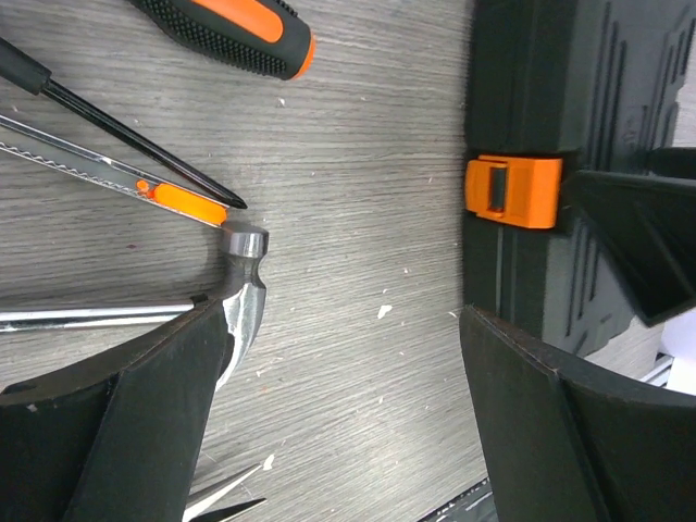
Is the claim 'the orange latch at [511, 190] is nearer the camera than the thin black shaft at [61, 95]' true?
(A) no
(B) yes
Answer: (A)
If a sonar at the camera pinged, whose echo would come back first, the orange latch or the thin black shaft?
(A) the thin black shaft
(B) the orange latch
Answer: (A)
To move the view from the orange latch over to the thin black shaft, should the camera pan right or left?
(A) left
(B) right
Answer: (A)
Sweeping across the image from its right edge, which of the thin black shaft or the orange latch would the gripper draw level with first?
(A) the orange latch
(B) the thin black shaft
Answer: (A)
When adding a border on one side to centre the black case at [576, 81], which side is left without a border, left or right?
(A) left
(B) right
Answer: (A)
